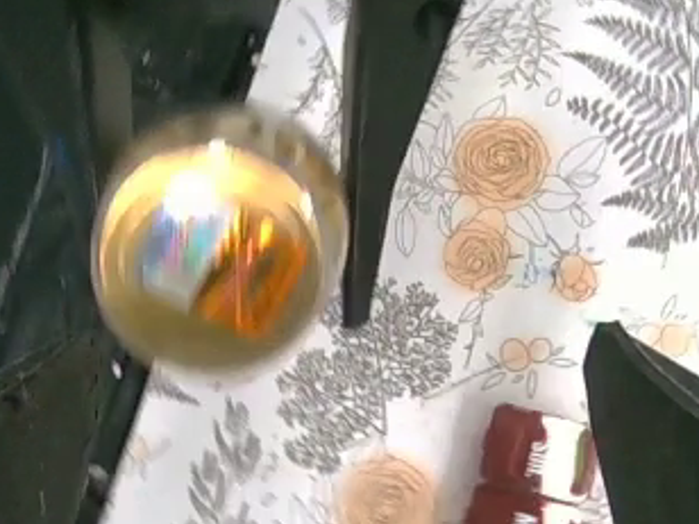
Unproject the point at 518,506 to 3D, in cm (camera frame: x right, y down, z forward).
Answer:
(5.9, 8.6, 31.4)

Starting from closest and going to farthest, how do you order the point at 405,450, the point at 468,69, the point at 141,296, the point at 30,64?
the point at 141,296 < the point at 30,64 < the point at 405,450 < the point at 468,69

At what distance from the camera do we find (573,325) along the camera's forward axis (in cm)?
34.8

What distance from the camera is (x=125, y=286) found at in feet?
0.48

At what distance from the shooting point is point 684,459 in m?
0.11

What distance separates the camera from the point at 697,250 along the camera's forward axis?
348 mm

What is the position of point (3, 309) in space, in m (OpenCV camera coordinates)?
(-0.149, 0.020, 0.384)

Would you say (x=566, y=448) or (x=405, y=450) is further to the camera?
(x=405, y=450)

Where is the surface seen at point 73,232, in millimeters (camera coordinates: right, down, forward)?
(-121, -13, 391)

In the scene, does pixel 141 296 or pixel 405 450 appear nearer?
pixel 141 296

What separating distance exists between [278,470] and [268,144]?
0.23 m

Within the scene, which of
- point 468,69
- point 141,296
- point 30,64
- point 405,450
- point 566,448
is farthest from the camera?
point 468,69

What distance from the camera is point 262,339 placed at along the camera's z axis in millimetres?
151

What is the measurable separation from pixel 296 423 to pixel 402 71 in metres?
0.21

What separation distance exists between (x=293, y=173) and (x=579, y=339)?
22.6cm

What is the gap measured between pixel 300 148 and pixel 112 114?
0.194ft

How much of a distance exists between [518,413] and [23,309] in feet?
0.70

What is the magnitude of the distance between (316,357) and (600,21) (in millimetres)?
185

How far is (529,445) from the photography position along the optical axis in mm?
318

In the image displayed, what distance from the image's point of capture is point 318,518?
13.61 inches

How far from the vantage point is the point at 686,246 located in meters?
0.35

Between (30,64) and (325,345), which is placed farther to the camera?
(325,345)

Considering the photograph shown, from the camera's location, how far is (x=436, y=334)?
355mm
